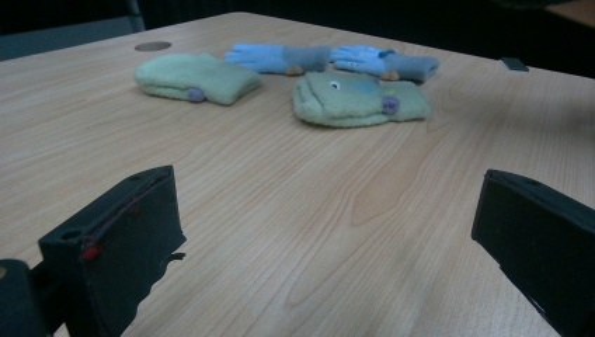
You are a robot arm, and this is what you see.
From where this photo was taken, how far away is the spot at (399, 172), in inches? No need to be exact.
8 inches
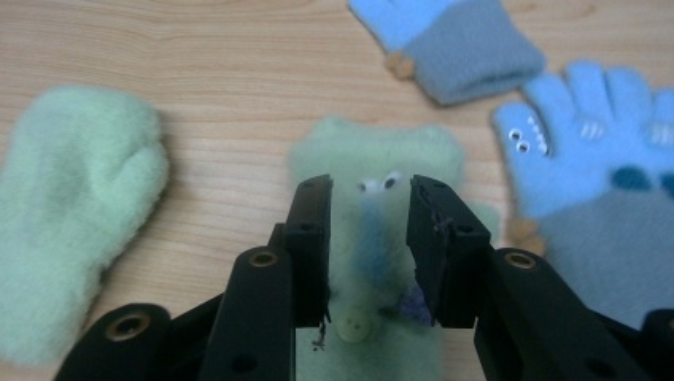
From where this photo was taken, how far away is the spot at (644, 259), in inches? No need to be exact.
5 inches
